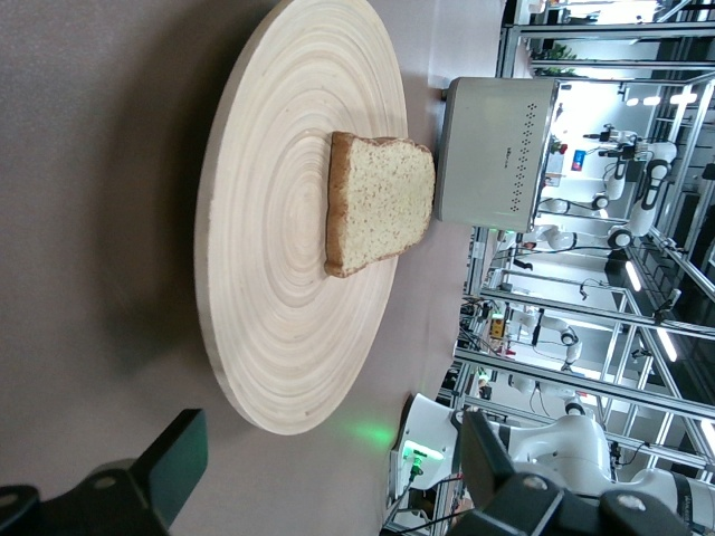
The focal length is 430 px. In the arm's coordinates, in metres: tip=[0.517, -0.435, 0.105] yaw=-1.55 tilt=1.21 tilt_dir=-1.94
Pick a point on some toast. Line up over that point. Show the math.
Toast: pixel (382, 201)
Where the gripper would land: (116, 368)
Gap right in the picture ≈ 0.242 m
Gap up in the picture ≈ 0.018 m
Picture right, in the arm's axes = (cos(yaw), sin(yaw)) = (cos(-1.55), sin(-1.55)) = (0.021, -1.000)
Picture up, in the arm's axes = (-sin(yaw), cos(yaw)) = (1.000, 0.021)
Move = gap right × picture right + gap up × picture up = 0.242 × (0.021, -1.000) + 0.018 × (1.000, 0.021) = (0.023, -0.242) m
Target = tip + move = (0.517, -0.435) + (0.023, -0.242) = (0.540, -0.677) m
Distance to move = √(0.023² + (-0.242)²) = 0.243 m
Already lined up (within 0.02 m)? 0.243 ≥ 0.02, so no
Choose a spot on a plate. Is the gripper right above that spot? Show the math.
Plate: pixel (274, 303)
Where the gripper would land: (116, 368)
Gap right in the picture ≈ 0.107 m
Gap up in the picture ≈ -0.017 m (as if seen from straight overhead; perspective puts the point's pixel above the landing spot)
Picture right, in the arm's axes = (cos(yaw), sin(yaw)) = (cos(-1.55), sin(-1.55)) = (0.021, -1.000)
Picture up, in the arm's axes = (-sin(yaw), cos(yaw)) = (1.000, 0.021)
Move = gap right × picture right + gap up × picture up = 0.107 × (0.021, -1.000) + (-0.017) × (1.000, 0.021) = (-0.015, -0.107) m
Target = tip + move = (0.517, -0.435) + (-0.015, -0.107) = (0.502, -0.542) m
Distance to move = √((-0.015)² + (-0.107)²) = 0.108 m
Lined up (within 0.02 m)? 0.108 ≥ 0.02, so no
